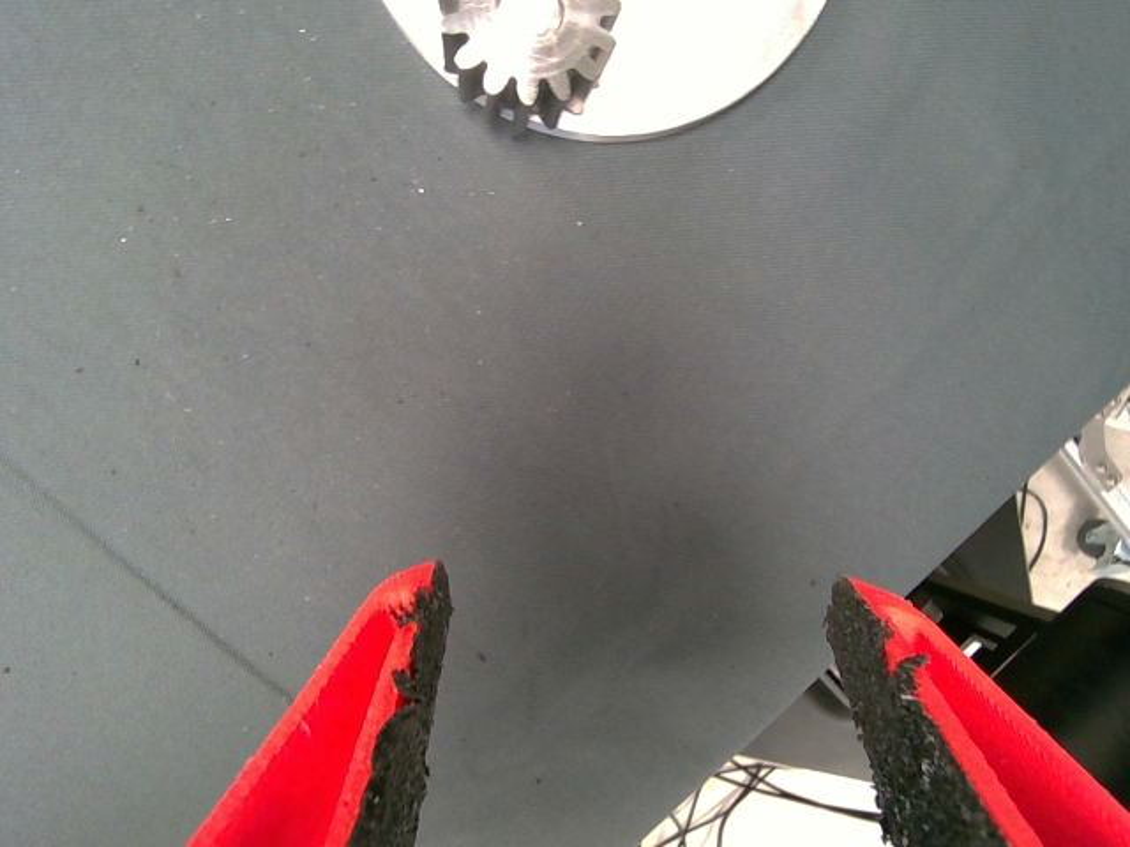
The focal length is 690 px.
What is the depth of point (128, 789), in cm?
19.5
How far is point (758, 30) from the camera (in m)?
0.189
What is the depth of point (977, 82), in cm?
20.4
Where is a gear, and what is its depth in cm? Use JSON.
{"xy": [532, 53], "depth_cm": 16.2}
